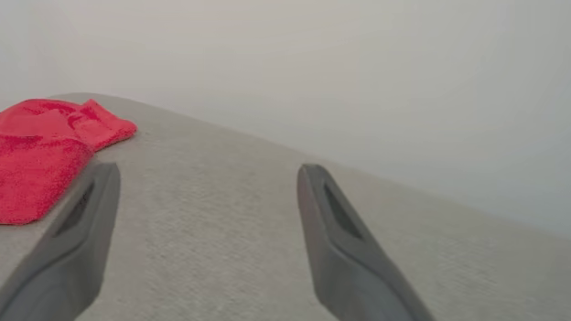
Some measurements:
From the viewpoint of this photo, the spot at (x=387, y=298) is 7.8 centimeters away.
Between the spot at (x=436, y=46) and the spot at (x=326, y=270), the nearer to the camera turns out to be the spot at (x=326, y=270).
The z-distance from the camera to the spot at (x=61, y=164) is 35.7 centimeters.
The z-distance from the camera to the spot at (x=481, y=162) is 51.8 centimeters.
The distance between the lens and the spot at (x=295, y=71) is 56.7 centimeters.
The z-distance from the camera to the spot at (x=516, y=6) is 43.5 centimeters.
